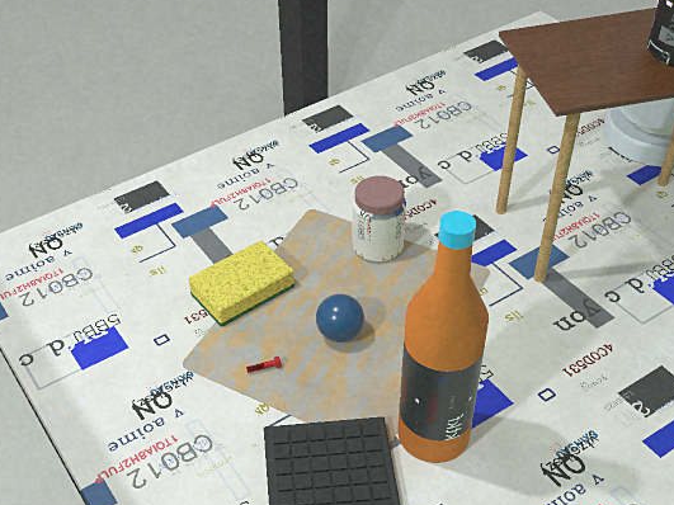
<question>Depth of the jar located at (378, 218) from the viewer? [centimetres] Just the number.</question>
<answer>113.4</answer>
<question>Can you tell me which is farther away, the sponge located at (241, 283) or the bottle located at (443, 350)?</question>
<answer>sponge</answer>
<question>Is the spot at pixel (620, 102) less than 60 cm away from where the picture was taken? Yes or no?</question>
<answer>No.</answer>
